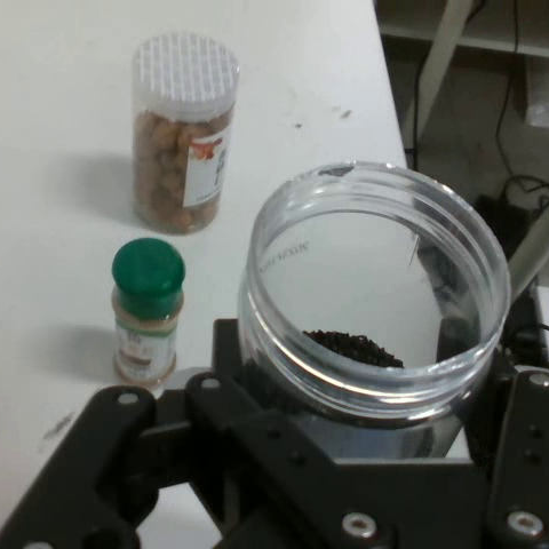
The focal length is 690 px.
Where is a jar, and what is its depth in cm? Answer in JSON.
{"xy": [183, 73], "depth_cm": 40.6}
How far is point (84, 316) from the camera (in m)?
0.438
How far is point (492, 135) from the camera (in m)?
1.447
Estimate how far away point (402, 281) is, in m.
0.187
